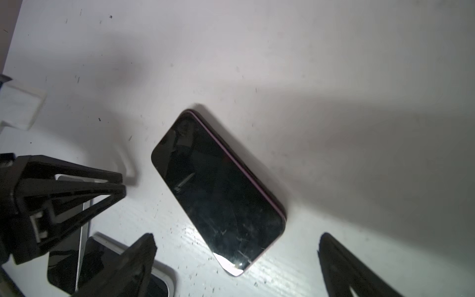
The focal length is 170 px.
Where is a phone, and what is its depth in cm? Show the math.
Location: (235, 213)
Edges: (162, 138), (265, 250)
Size in the image = √((265 − 162)² + (250 − 138)²) = 152 px
True size ≈ 15.0 cm
Distance from the camera = focal length × true size / size in the image = 170 × 15.0 / 152 = 16.8 cm
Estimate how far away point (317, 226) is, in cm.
14.3
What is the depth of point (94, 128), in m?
0.249
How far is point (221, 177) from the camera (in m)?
0.164
